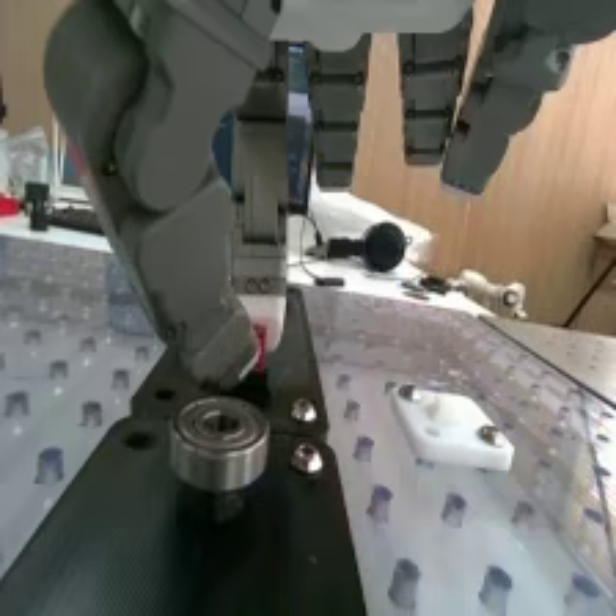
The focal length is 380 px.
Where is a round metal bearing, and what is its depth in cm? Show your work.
Location: (221, 444)
Edge pixels: (171, 444), (268, 444)
Size in the image = 268 - 171 = 97 px
Actual size ≈ 2.2 cm
Distance from the camera = focal length · actual size / size in the image = 380 · 2.2 / 97 = 8.6 cm
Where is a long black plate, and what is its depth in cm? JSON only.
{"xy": [281, 556], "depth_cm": 8.2}
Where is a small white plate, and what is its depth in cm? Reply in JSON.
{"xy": [446, 427], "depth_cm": 15.2}
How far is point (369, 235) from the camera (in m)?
0.97
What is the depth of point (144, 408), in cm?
12.6
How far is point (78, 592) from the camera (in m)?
0.07
